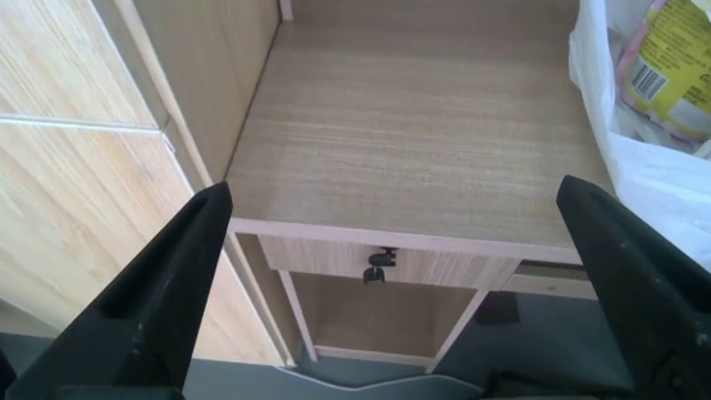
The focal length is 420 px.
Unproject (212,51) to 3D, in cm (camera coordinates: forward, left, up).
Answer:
(37.6, 12.6, 13.0)

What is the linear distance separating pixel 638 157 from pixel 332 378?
84.6cm

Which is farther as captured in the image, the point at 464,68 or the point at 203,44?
the point at 464,68

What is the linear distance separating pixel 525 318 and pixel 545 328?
51mm

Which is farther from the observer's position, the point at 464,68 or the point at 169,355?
the point at 464,68

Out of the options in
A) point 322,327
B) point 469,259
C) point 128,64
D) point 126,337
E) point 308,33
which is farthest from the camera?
point 322,327

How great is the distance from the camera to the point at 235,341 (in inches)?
31.47

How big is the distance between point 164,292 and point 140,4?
0.241 meters

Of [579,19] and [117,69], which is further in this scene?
[579,19]

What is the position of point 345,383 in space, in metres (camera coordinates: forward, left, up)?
(0.987, 0.023, -0.436)

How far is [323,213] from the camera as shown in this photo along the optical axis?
40.9cm

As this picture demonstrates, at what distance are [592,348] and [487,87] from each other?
0.851 m

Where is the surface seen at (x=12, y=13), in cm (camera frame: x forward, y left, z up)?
(24.4, 19.8, 10.7)

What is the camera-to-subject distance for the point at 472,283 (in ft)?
1.671

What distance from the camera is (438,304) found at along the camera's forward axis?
87.7 centimetres

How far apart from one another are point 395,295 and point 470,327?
0.238 meters

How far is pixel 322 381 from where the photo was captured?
3.250 ft

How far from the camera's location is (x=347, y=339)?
0.933m

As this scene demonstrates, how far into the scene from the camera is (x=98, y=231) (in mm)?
463

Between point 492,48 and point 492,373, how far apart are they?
77.5 cm

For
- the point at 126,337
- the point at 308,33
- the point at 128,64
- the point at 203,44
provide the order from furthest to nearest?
the point at 308,33, the point at 203,44, the point at 128,64, the point at 126,337

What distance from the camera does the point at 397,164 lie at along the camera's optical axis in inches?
17.55

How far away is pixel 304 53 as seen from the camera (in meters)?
0.548
